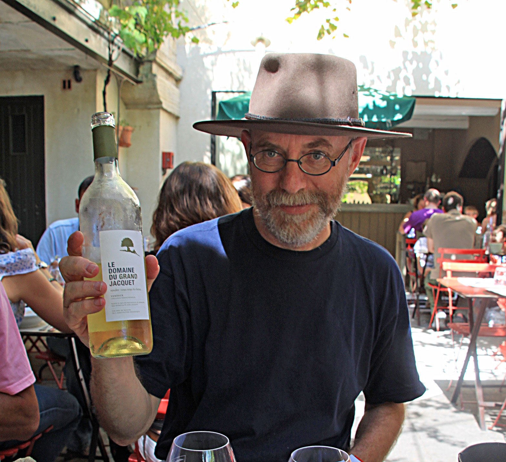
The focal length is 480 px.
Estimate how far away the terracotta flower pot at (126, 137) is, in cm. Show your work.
Opposite edges: (126, 125), (124, 146)
Actual size ~ 28.7 cm
Size in the image = sqrt((126 - 124)**2 + (146 - 125)**2) = 21 px
Depth = focal length * actual size / size in the image = 480 * 28.7 / 21 = 656.0 cm
